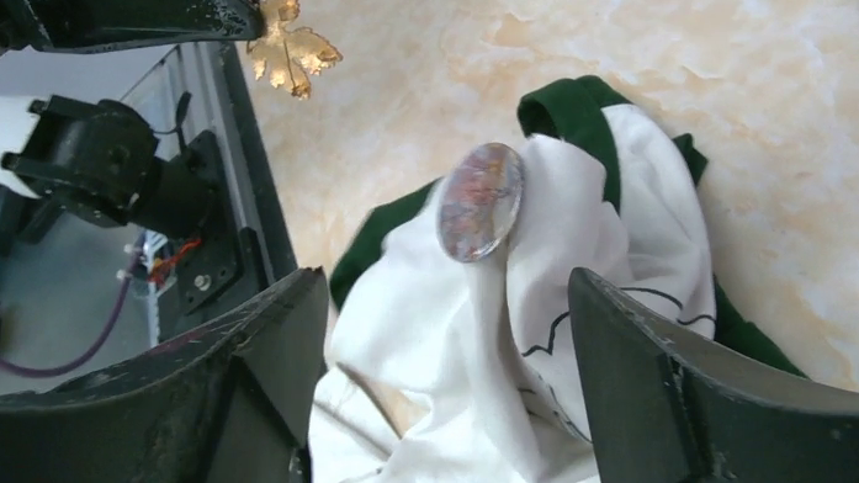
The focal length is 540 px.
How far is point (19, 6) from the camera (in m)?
0.196
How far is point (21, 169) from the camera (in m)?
0.373
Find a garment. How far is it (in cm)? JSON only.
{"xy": [507, 412], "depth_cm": 20.2}
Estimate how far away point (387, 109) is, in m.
0.444
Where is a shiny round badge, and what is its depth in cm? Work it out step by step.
Position in the image: (486, 182)
Edges: (465, 261), (495, 143)
Size in the image = sqrt((495 - 465)^2 + (261 - 143)^2) = 122 px
True size: about 4.4 cm
Depth = focal length * true size / size in the image = 540 * 4.4 / 122 = 19.5 cm
